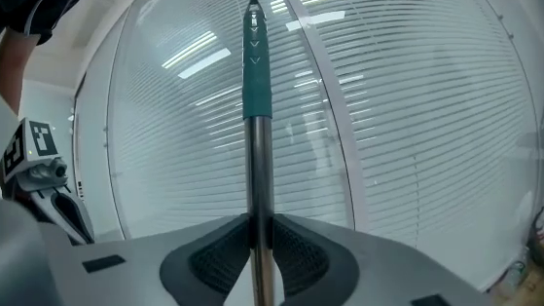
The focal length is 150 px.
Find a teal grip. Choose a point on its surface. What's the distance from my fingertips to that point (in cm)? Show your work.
Where the fingertips would meet: at (249, 208), depth ≈ 10.7 cm
Teal grip: at (255, 75), depth ≈ 11.0 cm
Forward = object depth - fingertip depth = 11.0 - 10.7 = 0.3 cm
Right of the fingertips ≈ 0.5 cm
Down from the fingertips ≈ -10.3 cm
Distance = sqrt(forward^2 + right^2 + down^2) = sqrt(0.3^2 + 0.5^2 + (-10.3)^2) = 10.3 cm
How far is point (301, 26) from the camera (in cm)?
32.0
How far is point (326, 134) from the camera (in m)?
0.30
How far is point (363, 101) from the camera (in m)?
0.27
